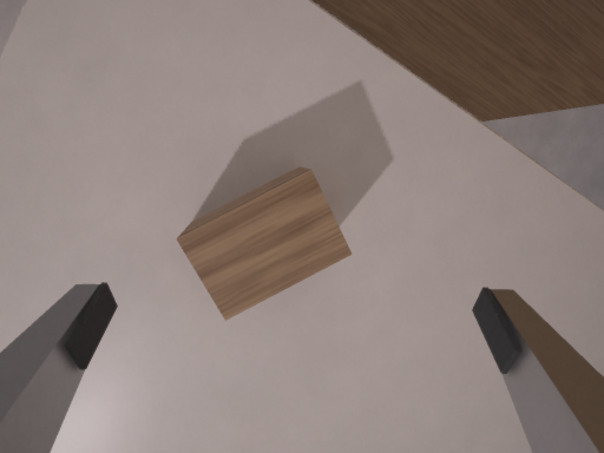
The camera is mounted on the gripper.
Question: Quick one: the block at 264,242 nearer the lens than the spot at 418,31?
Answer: Yes.

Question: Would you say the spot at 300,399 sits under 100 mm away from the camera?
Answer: No.

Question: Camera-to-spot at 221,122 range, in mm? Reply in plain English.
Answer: Close to 255 mm.

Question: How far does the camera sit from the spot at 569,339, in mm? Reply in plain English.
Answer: It's about 332 mm away.

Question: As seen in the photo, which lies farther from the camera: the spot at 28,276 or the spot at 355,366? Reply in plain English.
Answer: Farther: the spot at 355,366

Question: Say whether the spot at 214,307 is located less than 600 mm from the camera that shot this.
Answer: Yes.

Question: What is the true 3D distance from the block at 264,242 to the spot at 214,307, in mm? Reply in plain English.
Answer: My estimate is 93 mm.

